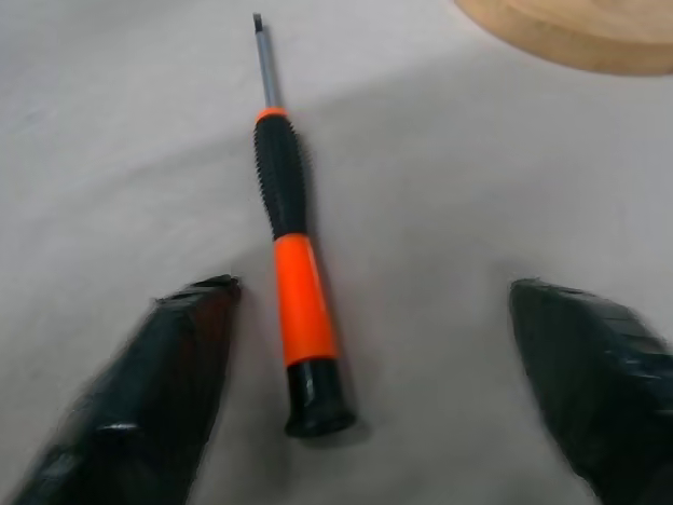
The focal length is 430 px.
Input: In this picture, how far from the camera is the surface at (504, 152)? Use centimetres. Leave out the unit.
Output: 13.0
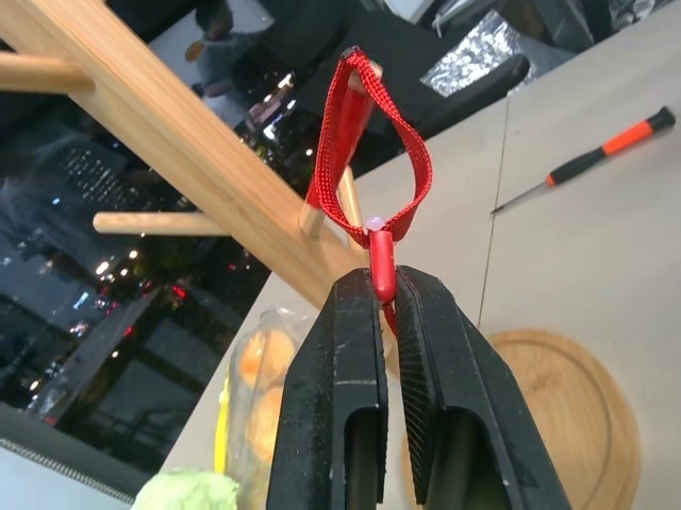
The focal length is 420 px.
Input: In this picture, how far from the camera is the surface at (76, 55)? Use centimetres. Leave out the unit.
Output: 11.9
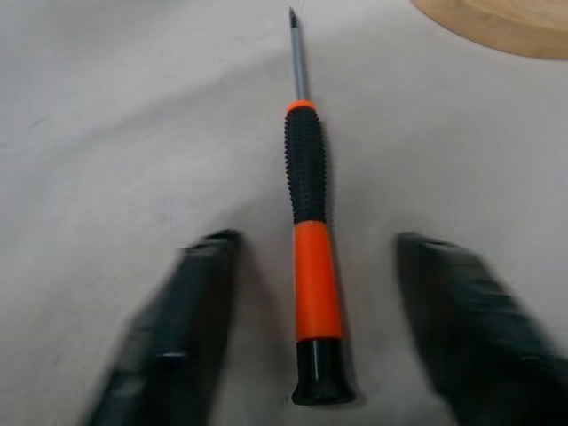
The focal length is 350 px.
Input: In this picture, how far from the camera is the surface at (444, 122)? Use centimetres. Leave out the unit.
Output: 12.3
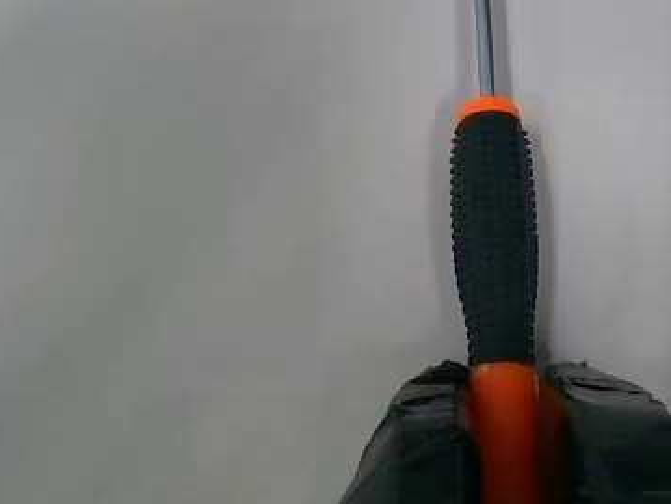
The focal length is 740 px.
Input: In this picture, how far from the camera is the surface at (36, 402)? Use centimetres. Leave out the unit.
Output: 10.5
